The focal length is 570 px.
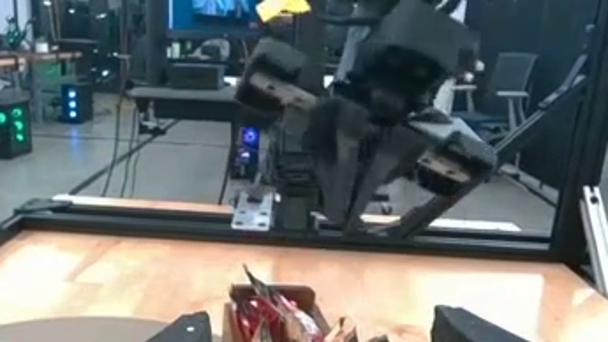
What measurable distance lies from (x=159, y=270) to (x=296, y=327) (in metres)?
0.320

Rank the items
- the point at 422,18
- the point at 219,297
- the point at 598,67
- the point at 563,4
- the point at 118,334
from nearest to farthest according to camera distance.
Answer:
the point at 422,18 < the point at 118,334 < the point at 219,297 < the point at 598,67 < the point at 563,4

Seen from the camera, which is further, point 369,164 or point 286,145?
point 286,145

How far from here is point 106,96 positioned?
493.5 centimetres

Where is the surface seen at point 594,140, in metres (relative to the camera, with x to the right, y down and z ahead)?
(0.356, -0.036, 0.732)

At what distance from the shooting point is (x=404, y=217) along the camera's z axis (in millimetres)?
768

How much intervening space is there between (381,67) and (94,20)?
4768mm

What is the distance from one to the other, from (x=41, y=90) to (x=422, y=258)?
4643 mm

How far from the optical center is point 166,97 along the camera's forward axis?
128.0 centimetres

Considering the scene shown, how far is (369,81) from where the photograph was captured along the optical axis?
389 millimetres

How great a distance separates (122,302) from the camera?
1.819ft

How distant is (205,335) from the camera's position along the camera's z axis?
9.1cm

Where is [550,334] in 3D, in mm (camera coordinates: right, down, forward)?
(240, 160, 561)

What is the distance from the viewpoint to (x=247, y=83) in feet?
1.265

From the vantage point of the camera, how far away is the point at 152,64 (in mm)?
1281

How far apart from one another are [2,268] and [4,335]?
16.1cm

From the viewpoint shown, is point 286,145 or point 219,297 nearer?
point 219,297

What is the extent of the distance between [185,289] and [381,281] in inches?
8.85

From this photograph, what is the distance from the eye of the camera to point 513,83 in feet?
12.136

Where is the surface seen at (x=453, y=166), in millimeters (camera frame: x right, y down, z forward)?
(105, -2, 414)

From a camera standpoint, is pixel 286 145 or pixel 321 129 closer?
pixel 321 129

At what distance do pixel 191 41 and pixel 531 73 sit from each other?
2.933 meters

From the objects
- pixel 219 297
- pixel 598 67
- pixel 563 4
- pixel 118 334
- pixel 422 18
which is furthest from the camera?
pixel 563 4
